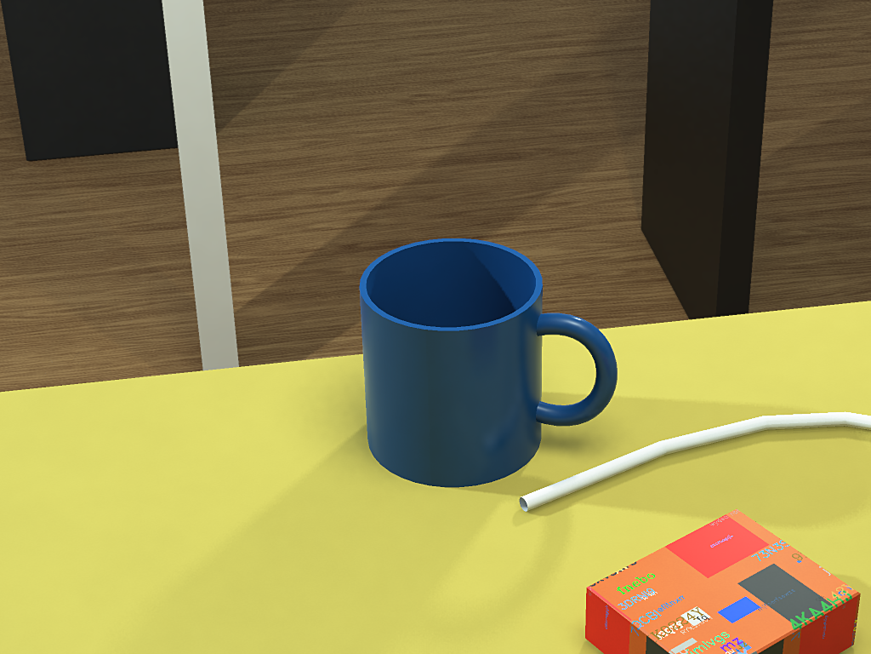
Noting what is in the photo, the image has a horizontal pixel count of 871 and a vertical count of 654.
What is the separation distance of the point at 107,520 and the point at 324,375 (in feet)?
0.49

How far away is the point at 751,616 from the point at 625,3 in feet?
8.91

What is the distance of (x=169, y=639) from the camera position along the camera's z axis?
740mm

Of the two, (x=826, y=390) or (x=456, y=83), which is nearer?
(x=826, y=390)

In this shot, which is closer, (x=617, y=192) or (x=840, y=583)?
(x=840, y=583)

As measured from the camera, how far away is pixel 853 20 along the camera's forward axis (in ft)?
10.55

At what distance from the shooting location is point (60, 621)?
0.75 m

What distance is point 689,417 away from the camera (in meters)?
0.87

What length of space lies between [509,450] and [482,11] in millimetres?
2555

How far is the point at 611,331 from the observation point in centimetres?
93.7

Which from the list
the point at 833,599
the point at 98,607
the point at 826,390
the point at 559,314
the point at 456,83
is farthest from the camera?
the point at 456,83

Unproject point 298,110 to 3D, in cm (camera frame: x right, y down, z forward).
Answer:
(-22.6, -35.9, 294.7)

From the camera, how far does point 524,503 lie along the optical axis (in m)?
0.81

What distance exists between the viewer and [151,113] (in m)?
2.79

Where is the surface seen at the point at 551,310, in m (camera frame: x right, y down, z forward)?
(0.156, -0.022, 2.386)

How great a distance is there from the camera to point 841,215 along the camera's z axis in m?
2.59

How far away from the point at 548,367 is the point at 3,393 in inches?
10.89
